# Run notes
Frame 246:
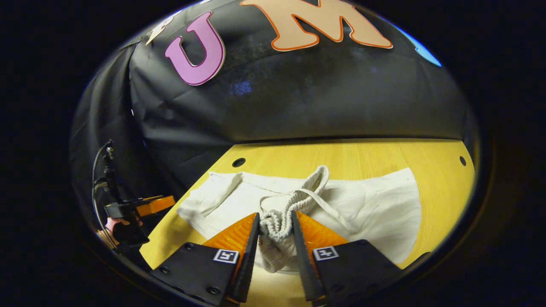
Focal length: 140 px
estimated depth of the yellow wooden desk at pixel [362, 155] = 34.7 centimetres.
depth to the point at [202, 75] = 37.3 centimetres.
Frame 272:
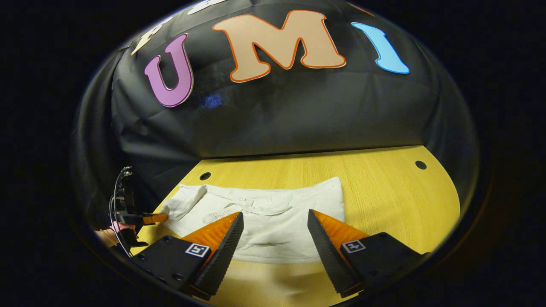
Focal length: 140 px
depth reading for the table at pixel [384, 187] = 30.5 centimetres.
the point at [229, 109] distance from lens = 45.3 centimetres.
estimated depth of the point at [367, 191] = 32.3 centimetres.
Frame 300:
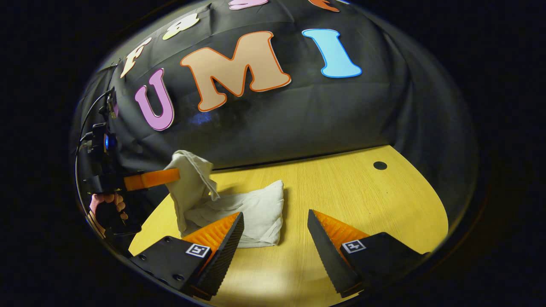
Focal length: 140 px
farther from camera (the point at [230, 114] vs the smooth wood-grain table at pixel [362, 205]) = The point at [230, 114].
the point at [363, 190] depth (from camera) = 36.0 centimetres.
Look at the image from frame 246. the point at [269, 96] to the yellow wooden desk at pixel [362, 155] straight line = 36.6 centimetres.
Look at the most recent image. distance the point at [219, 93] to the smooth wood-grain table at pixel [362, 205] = 65.4 centimetres.
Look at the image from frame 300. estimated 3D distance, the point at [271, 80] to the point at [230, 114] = 21.4 centimetres.
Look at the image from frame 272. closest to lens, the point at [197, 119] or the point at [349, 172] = The point at [349, 172].
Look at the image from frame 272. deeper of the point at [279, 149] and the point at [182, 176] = The point at [182, 176].
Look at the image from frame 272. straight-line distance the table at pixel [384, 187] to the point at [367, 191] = 6.2 centimetres.
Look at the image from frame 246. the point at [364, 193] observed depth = 20.1 centimetres.
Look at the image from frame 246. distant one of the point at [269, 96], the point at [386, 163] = The point at [269, 96].
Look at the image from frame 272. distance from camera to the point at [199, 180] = 55.1 centimetres.
